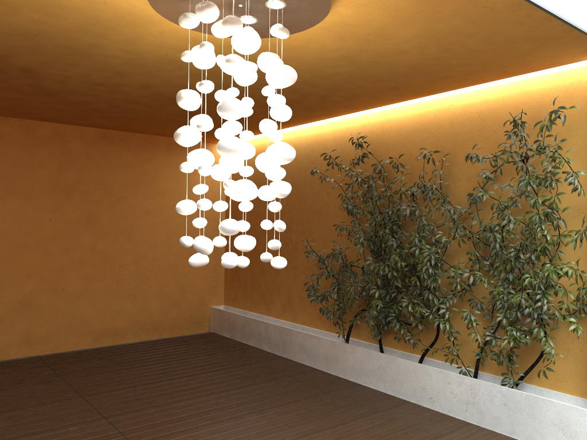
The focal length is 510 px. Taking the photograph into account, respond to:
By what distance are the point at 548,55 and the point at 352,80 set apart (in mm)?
1547

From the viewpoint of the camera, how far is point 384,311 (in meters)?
5.27

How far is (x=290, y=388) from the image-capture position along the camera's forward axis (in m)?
5.29

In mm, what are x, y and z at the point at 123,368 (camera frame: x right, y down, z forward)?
(-1982, 1735, 5929)

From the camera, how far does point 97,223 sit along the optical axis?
6956mm

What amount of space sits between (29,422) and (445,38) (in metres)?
4.49

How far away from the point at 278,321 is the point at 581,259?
4.05 m

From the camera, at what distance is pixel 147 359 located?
6338mm

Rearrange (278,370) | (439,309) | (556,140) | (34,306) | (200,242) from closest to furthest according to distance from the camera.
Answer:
(200,242)
(556,140)
(439,309)
(278,370)
(34,306)

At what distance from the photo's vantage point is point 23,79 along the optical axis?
4.59 meters

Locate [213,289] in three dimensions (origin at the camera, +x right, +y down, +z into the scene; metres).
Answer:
(-1.27, 1.10, 8.09)

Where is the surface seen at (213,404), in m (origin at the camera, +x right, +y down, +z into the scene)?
(-0.76, 1.74, 4.81)

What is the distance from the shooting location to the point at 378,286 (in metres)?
5.40

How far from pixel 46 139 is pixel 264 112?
116 inches

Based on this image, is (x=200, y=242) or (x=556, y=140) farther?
(x=556, y=140)

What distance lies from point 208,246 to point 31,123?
506 cm

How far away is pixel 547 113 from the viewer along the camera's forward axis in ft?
13.8

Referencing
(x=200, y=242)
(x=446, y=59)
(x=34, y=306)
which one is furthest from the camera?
(x=34, y=306)

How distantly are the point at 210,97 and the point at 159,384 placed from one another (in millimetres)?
3047

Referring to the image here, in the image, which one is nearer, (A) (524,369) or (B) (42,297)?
(A) (524,369)

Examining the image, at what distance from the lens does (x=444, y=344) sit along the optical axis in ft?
15.5

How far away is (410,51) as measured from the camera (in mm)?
3712

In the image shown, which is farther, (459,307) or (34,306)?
(34,306)
